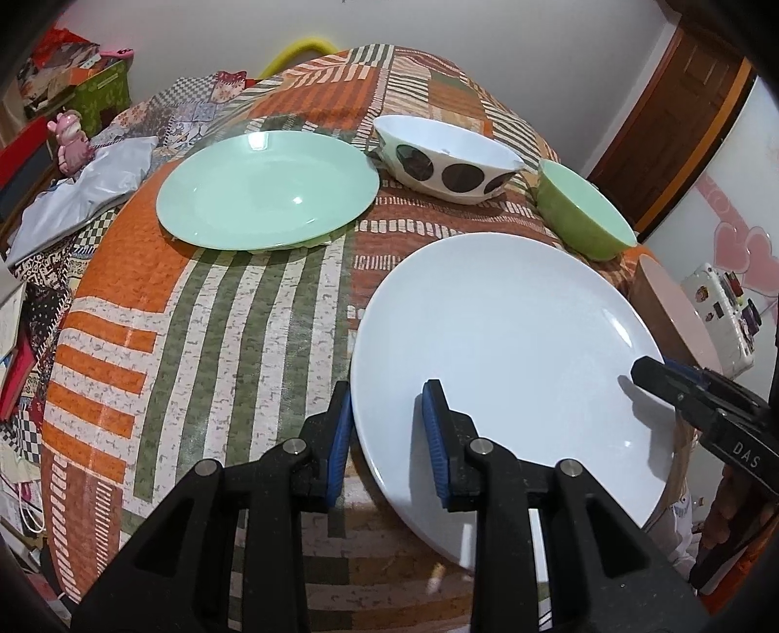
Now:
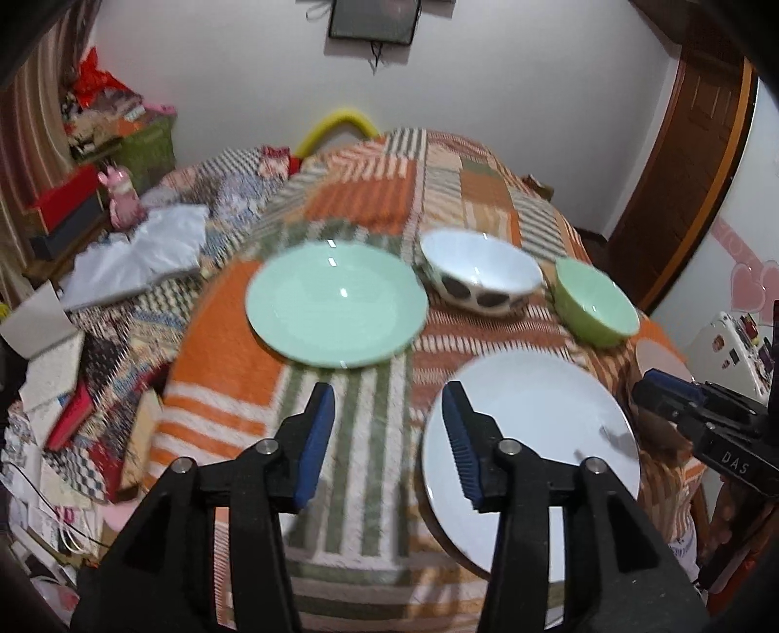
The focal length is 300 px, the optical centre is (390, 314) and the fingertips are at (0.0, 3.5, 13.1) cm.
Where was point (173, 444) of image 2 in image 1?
[60, 374]
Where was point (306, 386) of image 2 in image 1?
[212, 280]
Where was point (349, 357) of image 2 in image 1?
[272, 241]
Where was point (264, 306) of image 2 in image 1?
[178, 199]
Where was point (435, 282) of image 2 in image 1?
[390, 161]
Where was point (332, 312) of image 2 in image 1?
[258, 198]
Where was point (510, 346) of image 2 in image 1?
[486, 233]
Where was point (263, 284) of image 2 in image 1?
[181, 176]
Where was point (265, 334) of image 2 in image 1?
[171, 227]
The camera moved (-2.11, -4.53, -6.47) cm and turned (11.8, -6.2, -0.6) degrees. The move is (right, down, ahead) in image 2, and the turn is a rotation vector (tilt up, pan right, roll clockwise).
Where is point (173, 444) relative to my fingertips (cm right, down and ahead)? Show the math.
In image 1: (60, 374)
Lens distortion: too large to triangulate
Depth: about 16.3 cm
Right of the camera: about -16.1 cm
Down from the camera: about 9.7 cm
From the fingertips = (right, down, depth) - fingertips = (-16.1, 9.7, 16.3) - (0.0, 3.5, 13.1) = (-16.1, 6.2, 3.2) cm
Would closing now pinch that exact spot? no
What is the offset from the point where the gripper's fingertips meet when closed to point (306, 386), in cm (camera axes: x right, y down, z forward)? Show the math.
In image 1: (212, 280)
Lens distortion: too large to triangulate
Depth: about 22.9 cm
Right of the camera: about -6.7 cm
Down from the camera: about 5.8 cm
From the fingertips = (right, down, depth) - fingertips = (-6.7, 5.8, 22.9) - (0.0, 3.5, 13.1) = (-6.7, 2.3, 9.8) cm
Would closing now pinch that exact spot? no
